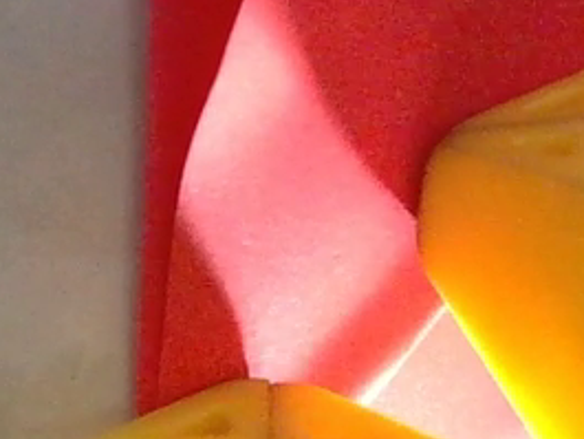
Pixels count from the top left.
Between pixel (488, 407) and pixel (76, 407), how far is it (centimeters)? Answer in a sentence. From pixel (76, 407) to pixel (488, 407) it is 6.3 centimeters.
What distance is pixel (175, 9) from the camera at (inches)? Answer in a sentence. Measured from the camera, pixel (175, 9) is 2.7 inches away.
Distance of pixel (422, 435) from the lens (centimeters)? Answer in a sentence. Pixel (422, 435) appears at a camera distance of 8.0 centimeters.
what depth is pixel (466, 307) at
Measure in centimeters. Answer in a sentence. Seen from the camera, pixel (466, 307) lies at a depth of 9.0 centimeters.
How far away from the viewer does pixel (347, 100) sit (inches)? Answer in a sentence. Looking through the camera, pixel (347, 100) is about 3.2 inches away.
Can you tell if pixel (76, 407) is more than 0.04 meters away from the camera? yes
